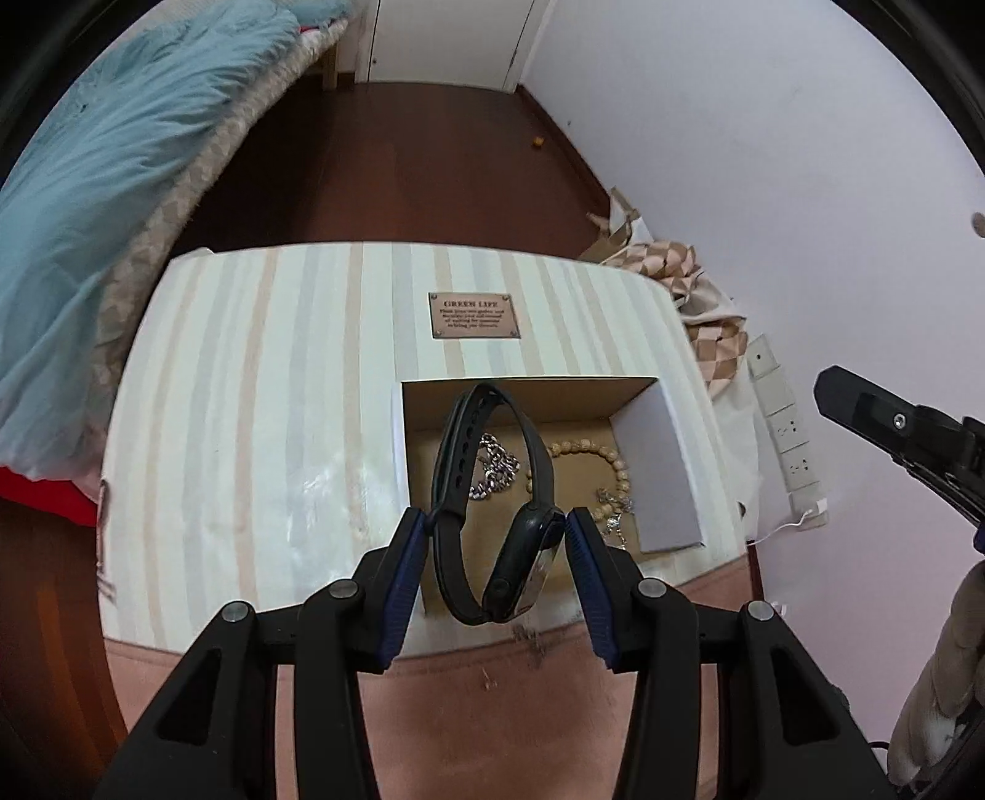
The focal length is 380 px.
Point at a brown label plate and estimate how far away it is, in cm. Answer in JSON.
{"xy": [460, 315], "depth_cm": 31.3}
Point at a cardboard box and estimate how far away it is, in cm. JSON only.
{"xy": [623, 415], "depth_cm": 28.6}
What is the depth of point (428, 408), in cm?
23.2
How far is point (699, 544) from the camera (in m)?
0.21
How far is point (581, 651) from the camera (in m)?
0.23
